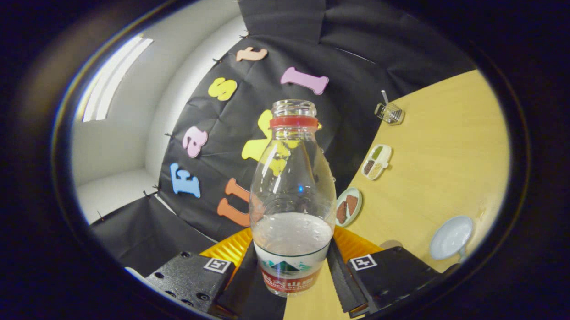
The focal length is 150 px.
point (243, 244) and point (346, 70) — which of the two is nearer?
point (243, 244)

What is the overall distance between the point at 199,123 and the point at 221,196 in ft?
2.053

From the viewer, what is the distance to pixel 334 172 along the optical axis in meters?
0.769

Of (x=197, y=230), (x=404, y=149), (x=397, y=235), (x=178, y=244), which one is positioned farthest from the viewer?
(x=197, y=230)

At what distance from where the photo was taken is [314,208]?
8.5 centimetres

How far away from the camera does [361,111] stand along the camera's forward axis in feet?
2.436

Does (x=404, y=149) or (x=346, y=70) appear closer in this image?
(x=404, y=149)

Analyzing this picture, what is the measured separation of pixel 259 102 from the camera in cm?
87.4

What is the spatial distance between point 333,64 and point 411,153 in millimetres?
811

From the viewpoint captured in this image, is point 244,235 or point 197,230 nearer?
point 244,235

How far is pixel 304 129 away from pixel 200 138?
1072 millimetres

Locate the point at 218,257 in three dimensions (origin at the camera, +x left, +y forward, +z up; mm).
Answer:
(47, 75, -77)

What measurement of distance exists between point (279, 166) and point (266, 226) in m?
0.045

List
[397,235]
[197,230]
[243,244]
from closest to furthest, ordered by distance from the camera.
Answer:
[243,244] → [397,235] → [197,230]

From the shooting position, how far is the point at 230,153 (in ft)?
2.986

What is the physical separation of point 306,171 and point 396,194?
42.1 centimetres

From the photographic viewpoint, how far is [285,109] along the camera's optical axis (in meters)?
0.094

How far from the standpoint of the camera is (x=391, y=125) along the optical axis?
57.7 cm

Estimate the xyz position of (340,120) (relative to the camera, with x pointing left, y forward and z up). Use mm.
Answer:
(-301, 766, 252)

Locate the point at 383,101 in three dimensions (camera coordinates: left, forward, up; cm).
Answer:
(-59.8, 71.0, 42.3)

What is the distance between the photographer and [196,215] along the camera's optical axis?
93.9 centimetres

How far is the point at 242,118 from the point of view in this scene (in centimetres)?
89.2

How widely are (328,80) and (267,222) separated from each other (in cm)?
95.8
